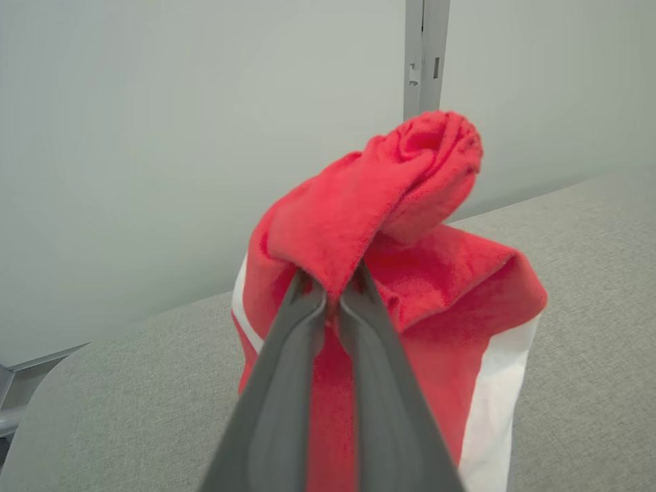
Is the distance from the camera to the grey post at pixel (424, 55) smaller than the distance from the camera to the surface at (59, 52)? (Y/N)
N

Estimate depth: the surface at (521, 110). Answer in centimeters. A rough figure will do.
Somewhere near 66 cm.

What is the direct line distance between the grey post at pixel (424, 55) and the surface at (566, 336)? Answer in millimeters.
Close to 463 mm.

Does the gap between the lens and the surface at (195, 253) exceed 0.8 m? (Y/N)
N

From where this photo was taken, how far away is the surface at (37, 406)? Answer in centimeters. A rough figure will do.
The surface at (37, 406) sits about 35 cm away.

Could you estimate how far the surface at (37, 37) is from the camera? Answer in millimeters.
Its depth is about 386 mm.

